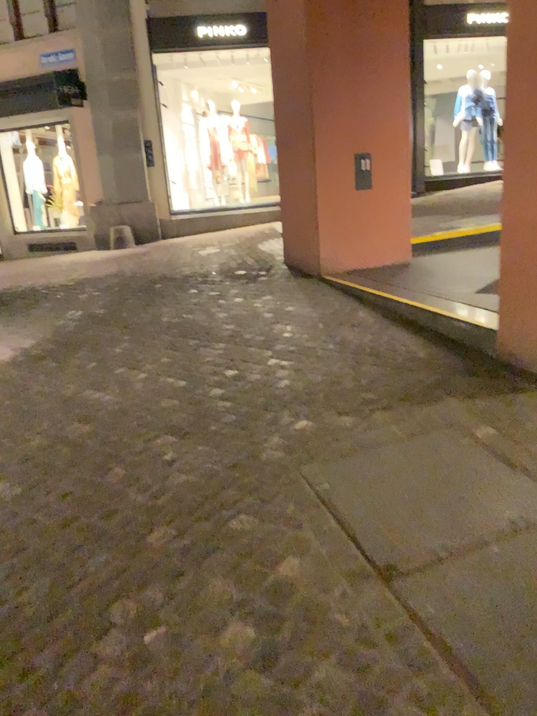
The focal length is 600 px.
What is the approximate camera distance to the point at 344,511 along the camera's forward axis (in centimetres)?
214

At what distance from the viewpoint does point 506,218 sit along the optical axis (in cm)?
293

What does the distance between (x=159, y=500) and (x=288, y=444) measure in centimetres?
62

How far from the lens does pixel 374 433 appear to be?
2.64m

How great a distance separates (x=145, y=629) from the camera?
174 cm

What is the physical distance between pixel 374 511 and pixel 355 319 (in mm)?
2224

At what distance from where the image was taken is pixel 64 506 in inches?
96.6

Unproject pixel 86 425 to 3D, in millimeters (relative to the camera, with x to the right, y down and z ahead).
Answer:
(-960, 399, 3170)

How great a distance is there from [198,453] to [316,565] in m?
0.96

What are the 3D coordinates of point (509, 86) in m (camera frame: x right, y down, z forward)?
(1.13, -1.23, 2.78)

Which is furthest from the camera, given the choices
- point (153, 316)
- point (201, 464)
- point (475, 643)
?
point (153, 316)

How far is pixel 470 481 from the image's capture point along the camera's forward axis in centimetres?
220

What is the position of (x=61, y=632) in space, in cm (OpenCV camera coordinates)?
(-62, 84, 178)

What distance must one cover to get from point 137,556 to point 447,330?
7.70 ft

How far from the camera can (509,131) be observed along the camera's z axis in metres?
2.82

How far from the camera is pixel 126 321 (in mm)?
4926

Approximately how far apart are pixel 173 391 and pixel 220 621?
1.82m

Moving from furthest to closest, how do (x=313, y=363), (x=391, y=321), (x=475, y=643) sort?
(x=391, y=321) > (x=313, y=363) > (x=475, y=643)

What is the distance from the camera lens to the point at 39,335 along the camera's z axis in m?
4.88

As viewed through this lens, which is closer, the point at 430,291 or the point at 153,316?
the point at 430,291

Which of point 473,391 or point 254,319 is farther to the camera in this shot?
point 254,319

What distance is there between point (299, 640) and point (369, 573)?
0.32m

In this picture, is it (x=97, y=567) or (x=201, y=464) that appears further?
(x=201, y=464)
